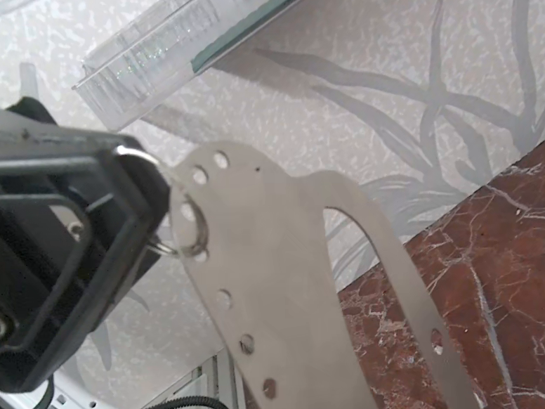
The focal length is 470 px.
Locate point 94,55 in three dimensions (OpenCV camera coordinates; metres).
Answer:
(-0.209, -0.159, 0.629)

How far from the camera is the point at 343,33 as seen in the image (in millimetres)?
658

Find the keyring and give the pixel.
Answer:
[201, 236]

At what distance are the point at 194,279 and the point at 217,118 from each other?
581 millimetres

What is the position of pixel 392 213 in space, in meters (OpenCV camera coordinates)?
(0.185, 0.016, 0.726)

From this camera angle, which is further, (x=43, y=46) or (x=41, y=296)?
(x=43, y=46)

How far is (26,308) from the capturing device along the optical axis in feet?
0.43

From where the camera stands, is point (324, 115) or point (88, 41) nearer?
point (88, 41)

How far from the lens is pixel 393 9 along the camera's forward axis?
65.7 centimetres

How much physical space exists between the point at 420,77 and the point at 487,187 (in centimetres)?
17.1

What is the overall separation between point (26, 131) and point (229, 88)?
1.812ft

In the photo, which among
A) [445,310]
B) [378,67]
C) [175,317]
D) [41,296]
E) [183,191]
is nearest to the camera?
[183,191]

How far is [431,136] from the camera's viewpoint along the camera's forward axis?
0.70m

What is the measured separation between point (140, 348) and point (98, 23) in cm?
41.6

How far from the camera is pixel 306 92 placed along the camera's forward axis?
0.67 metres

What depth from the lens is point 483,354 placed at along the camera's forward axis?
428 mm

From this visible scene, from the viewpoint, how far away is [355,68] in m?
0.67

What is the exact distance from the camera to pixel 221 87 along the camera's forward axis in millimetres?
659
